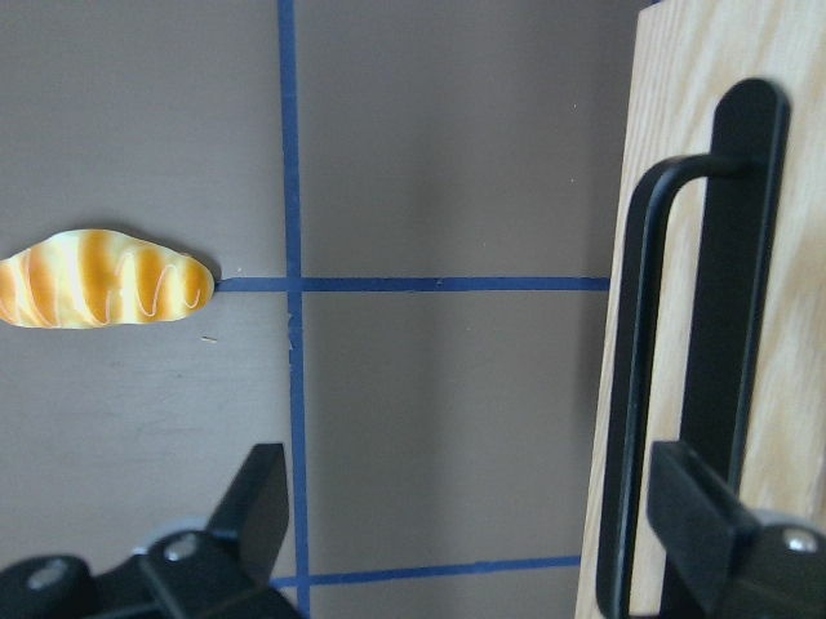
Looking at the image, is the handle at (741, 167) situated on the gripper's left or right? Answer: Right!
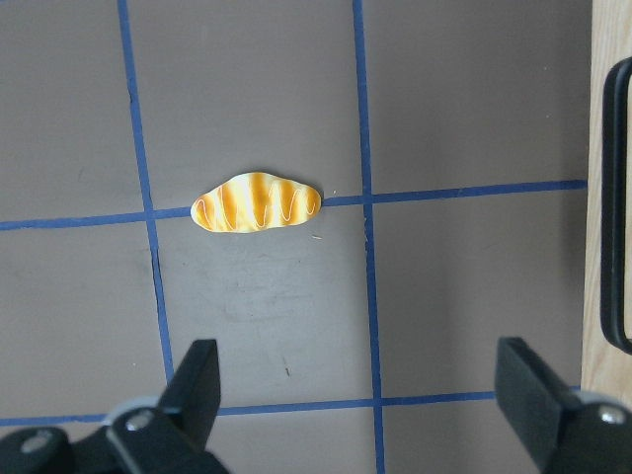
Looking at the image, is the handle at (617, 81) situated on the gripper's left or right? Answer: Right!
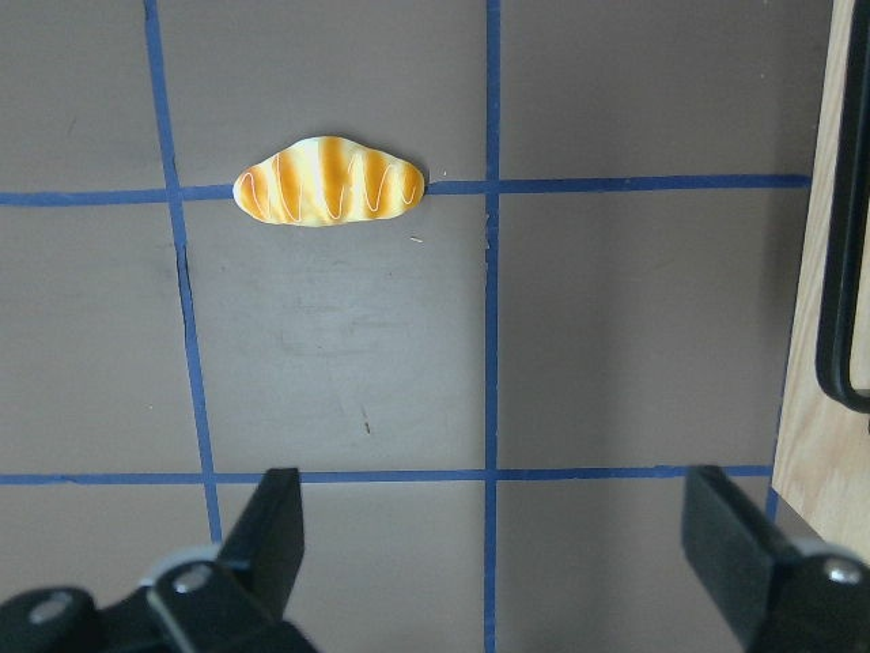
Looking at the image, is the handle at (850, 200) situated on the gripper's left or right? Answer: Right!
